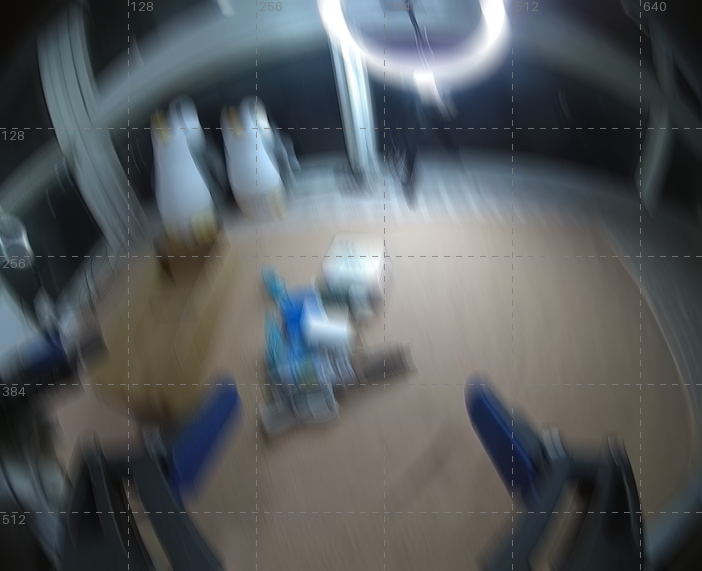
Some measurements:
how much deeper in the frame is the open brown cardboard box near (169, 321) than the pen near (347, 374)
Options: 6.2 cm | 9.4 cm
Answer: 9.4 cm
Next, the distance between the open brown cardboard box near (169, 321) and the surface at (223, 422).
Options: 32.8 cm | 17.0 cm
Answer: 32.8 cm
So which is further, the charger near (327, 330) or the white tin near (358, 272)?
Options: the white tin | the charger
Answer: the white tin
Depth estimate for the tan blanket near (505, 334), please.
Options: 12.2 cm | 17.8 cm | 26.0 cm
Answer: 26.0 cm
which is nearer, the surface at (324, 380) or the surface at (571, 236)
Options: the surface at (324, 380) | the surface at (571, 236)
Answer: the surface at (324, 380)
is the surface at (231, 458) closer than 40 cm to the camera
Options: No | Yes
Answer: Yes
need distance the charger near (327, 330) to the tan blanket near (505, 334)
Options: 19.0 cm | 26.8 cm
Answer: 19.0 cm
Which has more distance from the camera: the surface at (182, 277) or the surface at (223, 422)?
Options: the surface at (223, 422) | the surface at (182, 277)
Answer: the surface at (182, 277)
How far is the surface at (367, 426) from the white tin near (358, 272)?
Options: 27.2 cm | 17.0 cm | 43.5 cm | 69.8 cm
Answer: 17.0 cm
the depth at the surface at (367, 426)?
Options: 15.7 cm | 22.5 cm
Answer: 22.5 cm
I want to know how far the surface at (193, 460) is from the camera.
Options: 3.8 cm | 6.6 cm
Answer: 6.6 cm
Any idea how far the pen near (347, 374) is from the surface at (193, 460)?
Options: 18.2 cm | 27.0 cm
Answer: 18.2 cm
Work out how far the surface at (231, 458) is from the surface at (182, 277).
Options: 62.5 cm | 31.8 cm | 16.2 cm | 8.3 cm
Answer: 31.8 cm
